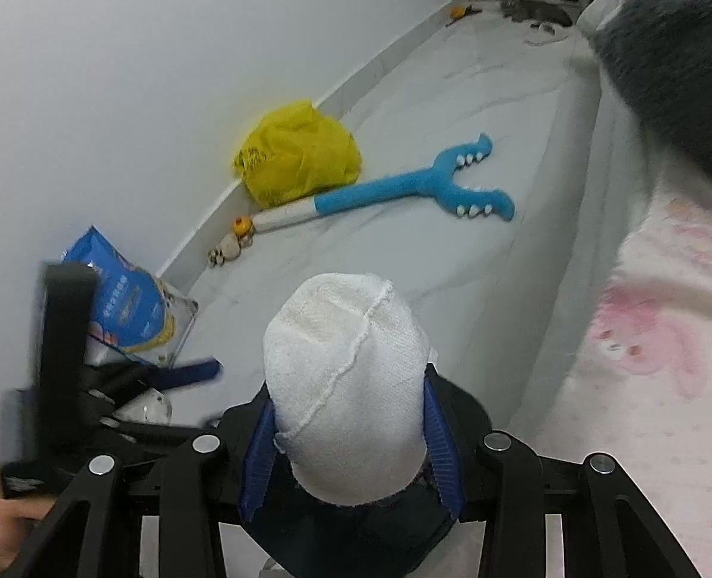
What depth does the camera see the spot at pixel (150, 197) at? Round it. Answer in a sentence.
The depth is 76 centimeters.
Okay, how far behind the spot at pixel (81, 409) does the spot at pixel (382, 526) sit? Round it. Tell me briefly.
Just about 35 centimeters.
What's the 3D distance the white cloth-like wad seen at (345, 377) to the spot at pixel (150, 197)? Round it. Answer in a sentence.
It's about 85 centimeters.
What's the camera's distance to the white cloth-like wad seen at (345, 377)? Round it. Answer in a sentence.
The camera is 11 centimeters from the white cloth-like wad seen at (345, 377).
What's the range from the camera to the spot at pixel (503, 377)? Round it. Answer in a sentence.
It's about 55 centimeters away.
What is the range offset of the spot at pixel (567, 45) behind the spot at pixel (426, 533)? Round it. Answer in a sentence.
Depth difference is 61 centimeters.
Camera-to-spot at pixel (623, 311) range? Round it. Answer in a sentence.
It's roughly 14 centimeters from the lens.
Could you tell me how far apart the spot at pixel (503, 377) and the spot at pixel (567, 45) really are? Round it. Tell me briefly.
Somewhere around 139 centimeters.
